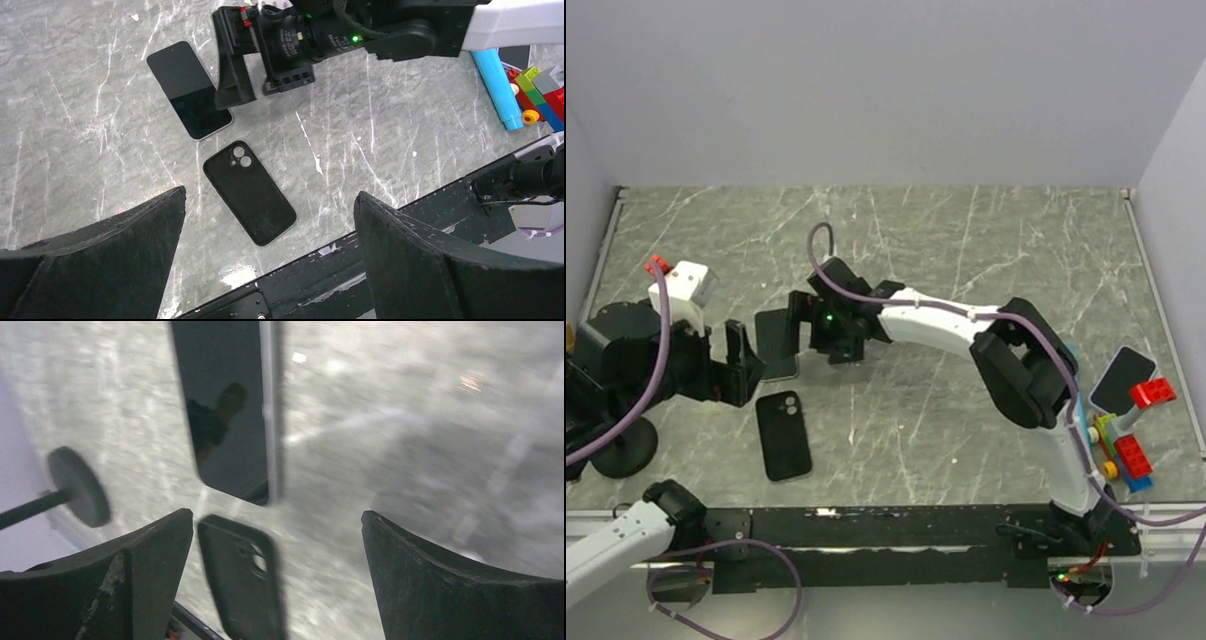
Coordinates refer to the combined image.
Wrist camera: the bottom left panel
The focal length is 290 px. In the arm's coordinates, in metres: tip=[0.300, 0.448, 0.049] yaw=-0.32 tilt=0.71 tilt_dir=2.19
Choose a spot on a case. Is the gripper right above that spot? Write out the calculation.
Case: at (242, 580)
Spot straight below the gripper: (309, 489)
Offset right in the image ≈ -0.060 m
Offset up in the image ≈ -0.107 m
Image right, in the arm's axes = (cos(yaw), sin(yaw)) = (cos(-0.32), sin(-0.32)) = (0.949, -0.315)
Image up, in the arm's axes = (-sin(yaw), cos(yaw)) = (0.315, 0.949)
Move = offset right × image right + offset up × image up = -0.060 × (0.949, -0.315) + (-0.107) × (0.315, 0.949) = (-0.091, -0.083) m
Goal = tip + move = (0.300, 0.448) + (-0.091, -0.083) = (0.209, 0.365) m
Distance to move = √((-0.091)² + (-0.083)²) = 0.123 m
Lined up (within 0.02 m)? 0.123 ≥ 0.02, so no
